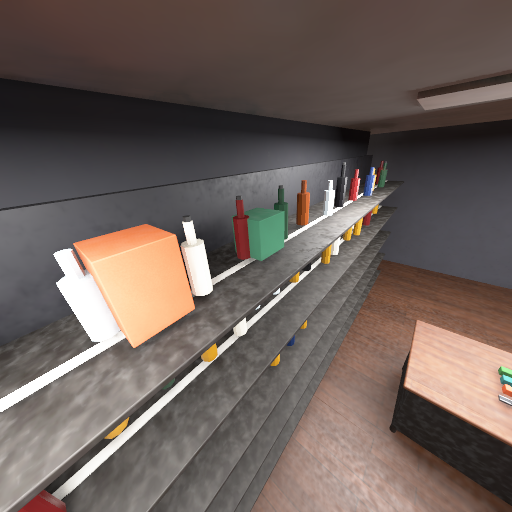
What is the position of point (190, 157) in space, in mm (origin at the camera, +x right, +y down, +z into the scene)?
(-397, -597, 1188)

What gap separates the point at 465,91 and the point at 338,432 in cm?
299.7

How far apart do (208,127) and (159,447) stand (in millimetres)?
1606

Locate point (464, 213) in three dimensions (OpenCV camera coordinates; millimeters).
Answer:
(4235, -863, 3981)

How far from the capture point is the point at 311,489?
1.764 m

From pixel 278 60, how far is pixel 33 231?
39.32 inches

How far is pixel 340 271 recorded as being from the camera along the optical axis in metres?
1.748

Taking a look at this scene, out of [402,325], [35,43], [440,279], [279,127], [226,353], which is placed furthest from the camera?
[440,279]

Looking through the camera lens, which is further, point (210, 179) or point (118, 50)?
point (210, 179)

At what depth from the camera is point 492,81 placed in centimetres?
98.4

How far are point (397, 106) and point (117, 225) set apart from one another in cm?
211.1

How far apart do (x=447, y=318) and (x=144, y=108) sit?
4906 mm

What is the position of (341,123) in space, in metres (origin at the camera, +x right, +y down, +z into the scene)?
(0.993, -1.538, 2.275)

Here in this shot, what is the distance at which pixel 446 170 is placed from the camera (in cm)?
391.7

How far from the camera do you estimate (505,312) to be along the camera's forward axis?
3.431m

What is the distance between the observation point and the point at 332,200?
1.666 m

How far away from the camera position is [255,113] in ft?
4.705

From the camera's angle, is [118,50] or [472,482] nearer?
[118,50]

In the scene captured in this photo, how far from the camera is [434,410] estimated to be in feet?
5.522

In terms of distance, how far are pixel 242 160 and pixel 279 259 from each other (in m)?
0.886

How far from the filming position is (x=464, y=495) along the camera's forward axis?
66.20 inches

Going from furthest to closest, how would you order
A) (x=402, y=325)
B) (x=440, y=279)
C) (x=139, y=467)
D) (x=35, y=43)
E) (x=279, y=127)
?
1. (x=440, y=279)
2. (x=402, y=325)
3. (x=279, y=127)
4. (x=139, y=467)
5. (x=35, y=43)

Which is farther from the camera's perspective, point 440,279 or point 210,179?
point 440,279
